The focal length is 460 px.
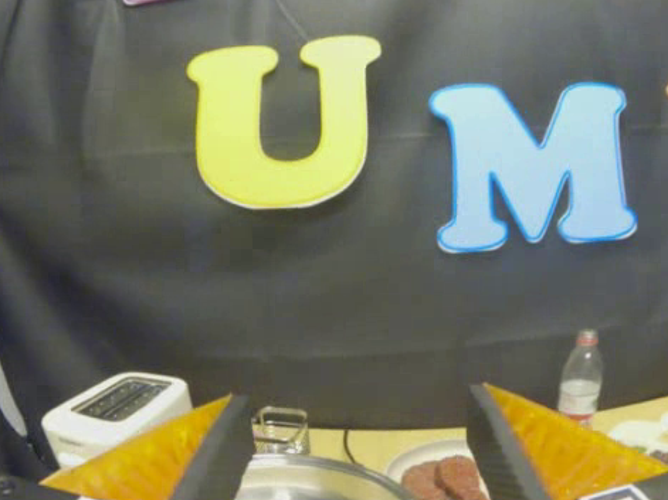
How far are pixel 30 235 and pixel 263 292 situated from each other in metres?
0.537

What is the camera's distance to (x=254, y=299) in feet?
2.615

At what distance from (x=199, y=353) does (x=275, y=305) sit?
189 millimetres

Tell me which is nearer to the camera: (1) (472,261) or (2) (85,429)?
(2) (85,429)

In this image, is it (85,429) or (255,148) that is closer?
(85,429)

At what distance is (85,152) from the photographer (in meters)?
0.811

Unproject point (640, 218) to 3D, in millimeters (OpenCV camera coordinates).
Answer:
(574, -50, 711)

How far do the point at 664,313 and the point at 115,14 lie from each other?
1.363 meters

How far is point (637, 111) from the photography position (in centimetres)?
71.4

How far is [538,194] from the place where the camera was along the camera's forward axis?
29.35 inches

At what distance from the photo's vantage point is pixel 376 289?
2.558 ft

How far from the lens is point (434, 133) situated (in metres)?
0.762

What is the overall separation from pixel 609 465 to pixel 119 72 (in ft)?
3.311

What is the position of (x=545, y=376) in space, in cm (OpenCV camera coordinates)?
(38.3, 27.3, 74.3)

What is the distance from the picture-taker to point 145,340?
82.0cm

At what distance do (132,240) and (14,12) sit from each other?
2.709 ft

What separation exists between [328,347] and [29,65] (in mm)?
986

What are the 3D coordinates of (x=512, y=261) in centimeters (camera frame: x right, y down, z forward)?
(31.2, 2.8, 75.3)

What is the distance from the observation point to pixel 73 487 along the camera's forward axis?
0.076m

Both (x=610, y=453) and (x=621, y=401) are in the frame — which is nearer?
(x=610, y=453)

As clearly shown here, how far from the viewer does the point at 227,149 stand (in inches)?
31.03

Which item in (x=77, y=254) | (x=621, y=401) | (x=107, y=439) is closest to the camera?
(x=107, y=439)

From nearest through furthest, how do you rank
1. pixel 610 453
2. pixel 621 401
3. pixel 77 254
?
pixel 610 453 → pixel 621 401 → pixel 77 254
